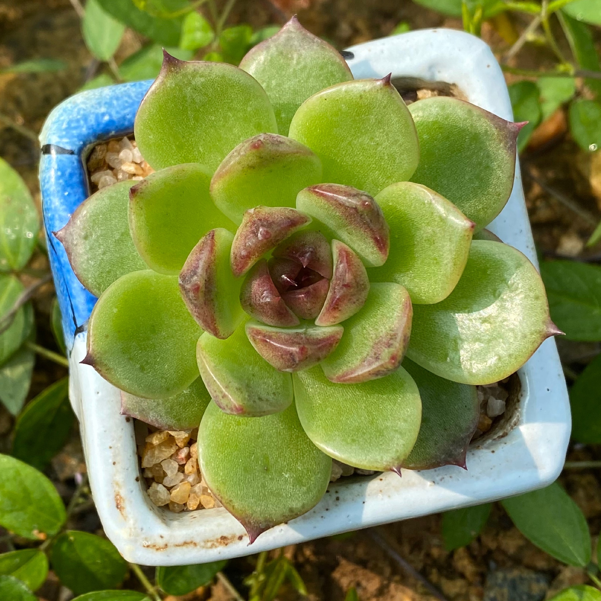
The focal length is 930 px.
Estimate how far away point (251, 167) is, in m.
0.132
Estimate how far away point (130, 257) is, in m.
0.146
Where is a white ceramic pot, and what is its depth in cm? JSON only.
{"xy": [359, 494], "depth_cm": 15.2}
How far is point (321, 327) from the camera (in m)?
0.138
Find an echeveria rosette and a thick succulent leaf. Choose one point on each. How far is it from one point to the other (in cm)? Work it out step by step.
Echeveria rosette: at (306, 274), depth ≈ 14.1 cm
Thick succulent leaf: at (484, 319), depth ≈ 13.8 cm
Offset across the image ≈ 2.7 cm
Depth offset = 14.1 - 13.8 = 0.3 cm
Straight-line distance = √(offset across the image² + depth offset²) = √(2.7² + 0.3²) = 2.7 cm
